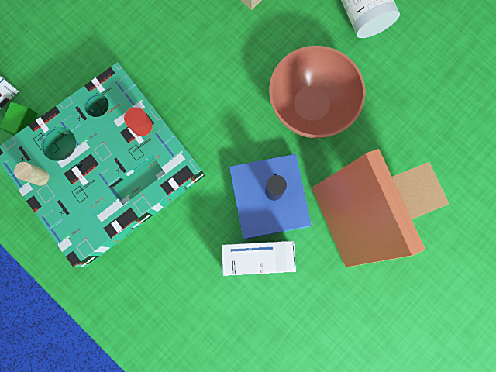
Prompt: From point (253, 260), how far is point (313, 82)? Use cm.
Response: 29 cm

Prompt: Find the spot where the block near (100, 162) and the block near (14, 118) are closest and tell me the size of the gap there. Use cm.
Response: 1 cm

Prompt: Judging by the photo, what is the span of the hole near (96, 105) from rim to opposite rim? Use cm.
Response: 4 cm

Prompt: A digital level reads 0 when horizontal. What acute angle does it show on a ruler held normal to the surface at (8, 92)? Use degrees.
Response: 22°

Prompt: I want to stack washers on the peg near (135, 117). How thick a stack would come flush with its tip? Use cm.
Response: 4 cm

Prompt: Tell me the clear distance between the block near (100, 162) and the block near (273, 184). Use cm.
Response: 4 cm

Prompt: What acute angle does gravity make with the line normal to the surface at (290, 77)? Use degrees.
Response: 47°

